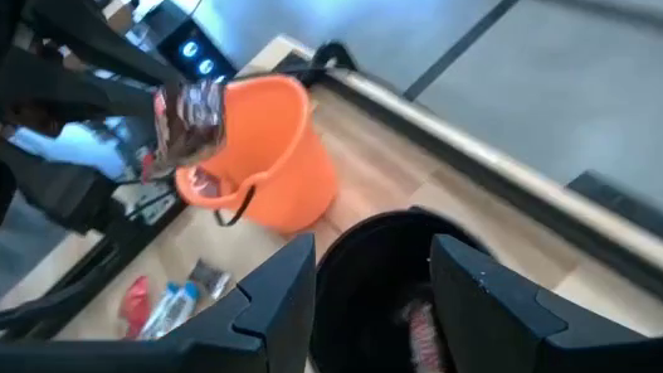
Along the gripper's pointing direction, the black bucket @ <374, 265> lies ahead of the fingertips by 8.4 inches.
